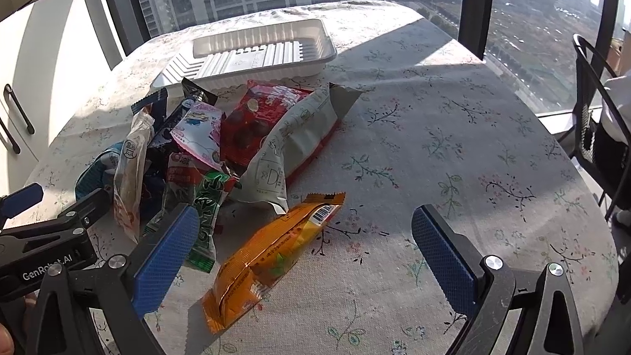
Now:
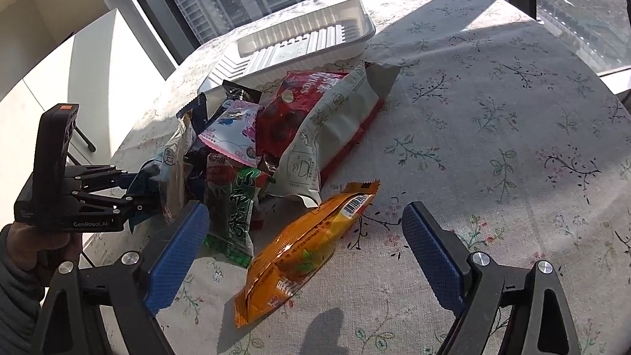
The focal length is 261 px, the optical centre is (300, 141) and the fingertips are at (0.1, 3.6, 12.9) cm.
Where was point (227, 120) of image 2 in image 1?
[195, 121]
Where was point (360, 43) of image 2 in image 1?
[321, 63]
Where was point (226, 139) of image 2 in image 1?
[194, 140]
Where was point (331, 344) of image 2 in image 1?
[306, 344]
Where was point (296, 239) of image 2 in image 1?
[270, 243]
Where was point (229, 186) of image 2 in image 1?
[192, 188]
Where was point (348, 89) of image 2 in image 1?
[314, 106]
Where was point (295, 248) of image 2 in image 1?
[269, 252]
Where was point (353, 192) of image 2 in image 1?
[319, 202]
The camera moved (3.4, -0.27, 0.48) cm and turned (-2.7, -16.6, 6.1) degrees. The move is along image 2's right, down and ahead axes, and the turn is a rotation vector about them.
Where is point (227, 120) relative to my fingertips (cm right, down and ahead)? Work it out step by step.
Same point in image 1: (195, 121)
Lens distortion: too large to triangulate
Depth ≈ 22.1 cm
Right of the camera ≈ -6.4 cm
Down from the camera ≈ -1.9 cm
From the fingertips = (right, down, depth) - fingertips = (-6.4, -1.9, 22.1) - (0.1, 3.6, 12.9) = (-6.5, -5.5, 9.2) cm
Between the fingers? no
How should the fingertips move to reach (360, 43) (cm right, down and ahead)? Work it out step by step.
Same point in image 1: (321, 63)
Lens distortion: too large to triangulate
Depth ≈ 30.2 cm
Right of the camera ≈ 7.4 cm
Down from the camera ≈ -12.3 cm
From the fingertips = (right, down, depth) - fingertips = (7.4, -12.3, 30.2) - (0.1, 3.6, 12.9) = (7.3, -15.9, 17.3) cm
Between the fingers? no
